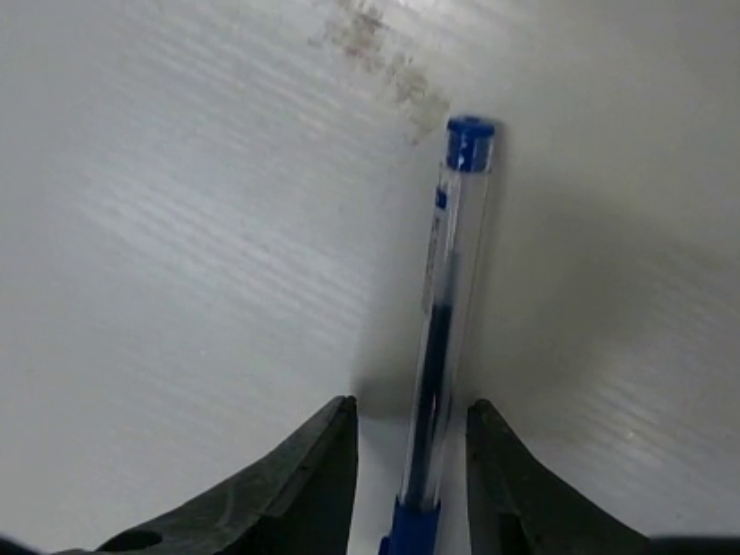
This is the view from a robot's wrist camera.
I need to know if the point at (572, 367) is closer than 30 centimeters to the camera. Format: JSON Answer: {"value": true}
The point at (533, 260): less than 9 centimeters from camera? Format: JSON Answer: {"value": false}
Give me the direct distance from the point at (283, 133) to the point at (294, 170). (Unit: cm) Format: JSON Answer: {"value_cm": 0.7}
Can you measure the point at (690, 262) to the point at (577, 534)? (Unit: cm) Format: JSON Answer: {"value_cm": 6.7}
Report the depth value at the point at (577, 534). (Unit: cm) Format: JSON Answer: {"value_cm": 7.5}
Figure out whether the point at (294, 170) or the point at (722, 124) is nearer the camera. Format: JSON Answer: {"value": "point at (722, 124)"}
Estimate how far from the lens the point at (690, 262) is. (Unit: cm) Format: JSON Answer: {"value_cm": 12.2}
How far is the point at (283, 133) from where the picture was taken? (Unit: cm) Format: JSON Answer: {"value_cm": 13.1}
